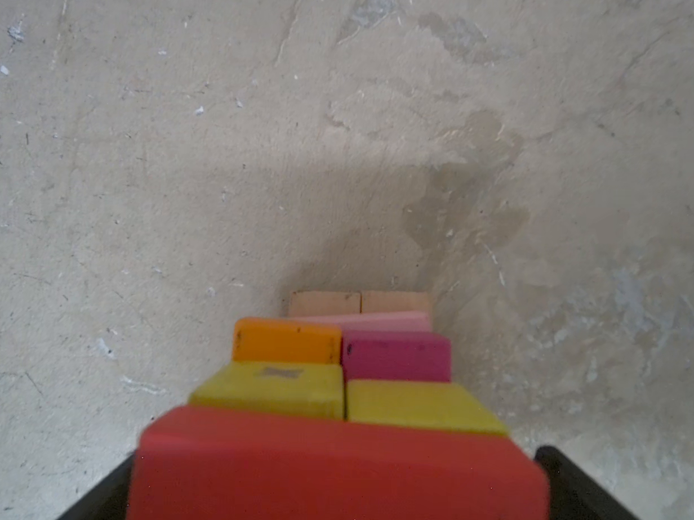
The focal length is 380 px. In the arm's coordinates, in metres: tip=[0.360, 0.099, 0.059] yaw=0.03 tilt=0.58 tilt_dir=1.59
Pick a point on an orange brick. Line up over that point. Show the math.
Orange brick: at (277, 340)
Where the gripper would land: (337, 472)
Offset right in the image ≈ -0.015 m
Offset up in the image ≈ 0.030 m
Image right, in the arm's axes = (cos(yaw), sin(yaw)) = (cos(0.03), sin(0.03)) = (1.000, 0.030)
Image up, in the arm's axes = (-sin(yaw), cos(yaw)) = (-0.030, 1.000)
Move = offset right · image right + offset up · image up = -0.015 · (1.000, 0.030) + 0.030 · (-0.030, 1.000) = (-0.016, 0.030) m
Goal = tip + move = (0.360, 0.099) + (-0.016, 0.030) = (0.344, 0.129) m
Length of the move = √((-0.016)² + 0.030²) = 0.034 m
Lined up before the move (within 0.02 m)? 0.034 ≥ 0.02, so no
